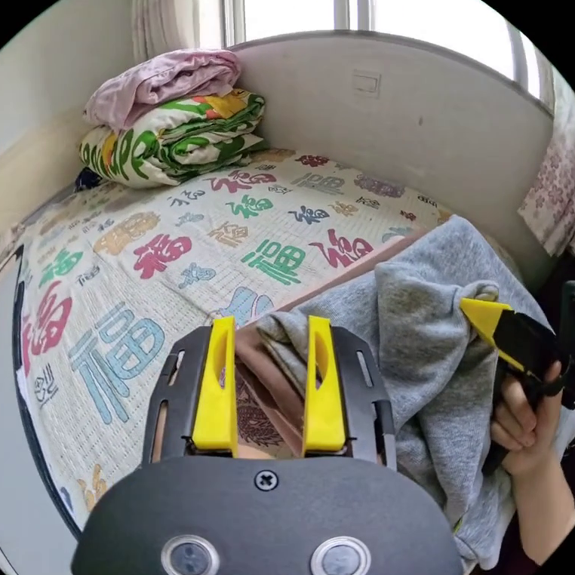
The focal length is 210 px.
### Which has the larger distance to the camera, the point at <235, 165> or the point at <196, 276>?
The point at <235, 165>, it's more distant.

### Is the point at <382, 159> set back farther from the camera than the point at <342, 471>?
yep

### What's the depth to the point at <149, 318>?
315 millimetres from the camera.

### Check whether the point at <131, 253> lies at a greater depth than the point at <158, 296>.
yep

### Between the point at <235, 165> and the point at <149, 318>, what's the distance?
Close to 846 millimetres.

